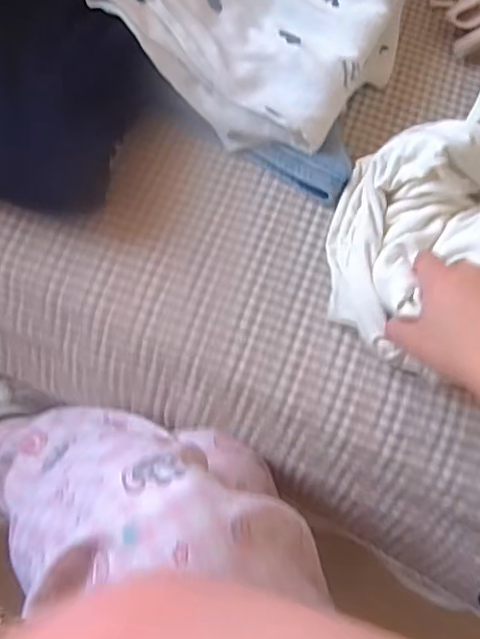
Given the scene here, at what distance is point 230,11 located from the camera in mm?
476

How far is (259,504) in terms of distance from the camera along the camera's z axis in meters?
0.34

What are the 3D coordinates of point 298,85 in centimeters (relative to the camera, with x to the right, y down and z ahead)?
(4.9, -19.6, 45.0)

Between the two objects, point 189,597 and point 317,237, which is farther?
point 317,237

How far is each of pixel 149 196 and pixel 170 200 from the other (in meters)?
0.02

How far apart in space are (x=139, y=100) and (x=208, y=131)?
0.07 metres

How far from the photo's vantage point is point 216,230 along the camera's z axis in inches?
18.78

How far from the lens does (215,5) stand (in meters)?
0.47

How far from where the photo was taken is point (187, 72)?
461mm

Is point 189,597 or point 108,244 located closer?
point 189,597

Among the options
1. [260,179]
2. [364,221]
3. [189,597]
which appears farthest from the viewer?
[260,179]

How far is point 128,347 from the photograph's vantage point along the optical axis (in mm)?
471

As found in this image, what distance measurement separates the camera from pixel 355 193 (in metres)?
0.46

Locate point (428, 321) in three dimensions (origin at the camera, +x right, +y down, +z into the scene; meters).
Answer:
(0.124, 0.000, 0.369)

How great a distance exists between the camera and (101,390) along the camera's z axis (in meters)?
0.52

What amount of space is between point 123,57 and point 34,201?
149 mm

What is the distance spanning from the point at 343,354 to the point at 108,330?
191 mm

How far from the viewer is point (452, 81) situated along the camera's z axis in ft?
1.74

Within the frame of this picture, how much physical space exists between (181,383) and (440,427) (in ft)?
0.68

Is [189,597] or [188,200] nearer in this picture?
[189,597]

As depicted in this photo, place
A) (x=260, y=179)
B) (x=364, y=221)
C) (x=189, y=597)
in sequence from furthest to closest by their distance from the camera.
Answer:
(x=260, y=179), (x=364, y=221), (x=189, y=597)

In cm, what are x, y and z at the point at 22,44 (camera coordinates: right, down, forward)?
(-17.7, -22.4, 43.8)

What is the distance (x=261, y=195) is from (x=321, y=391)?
6.91 inches
